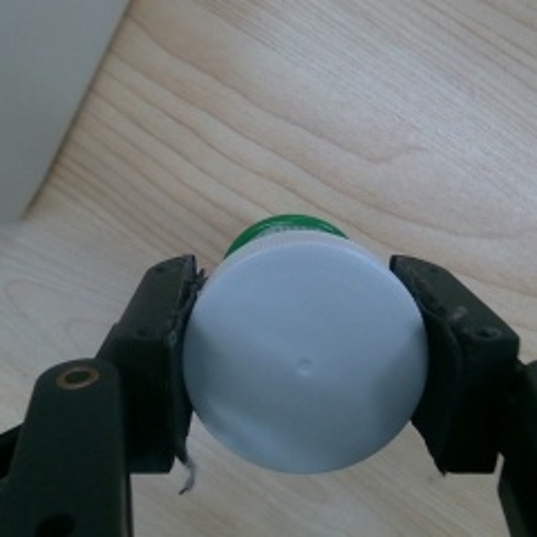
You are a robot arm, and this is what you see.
Prompt: Hey, which is nearer the camera, the white cap @ (305,356) or the wooden table @ (497,124)?
Response: white cap

Prompt: Does the white cap @ (305,356) fit in 29 mm of space side to side? (Y/N)
Response: N

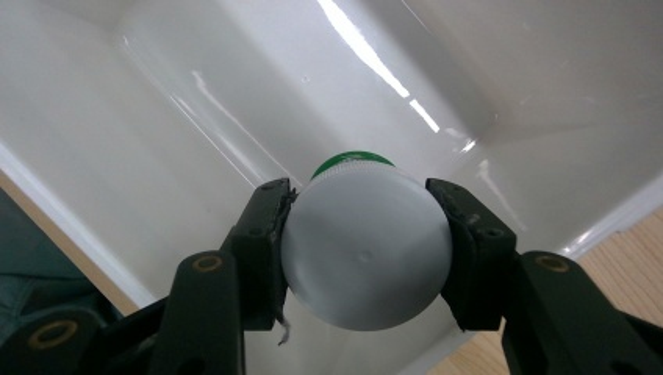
Prompt: Hey, which is nearer the camera, the white round bottle @ (365,235) or the white plastic bin @ (194,86)?
Response: white round bottle

Prompt: Does the white round bottle @ (365,235) fit in 70 mm of space side to side? (Y/N)
Response: Y

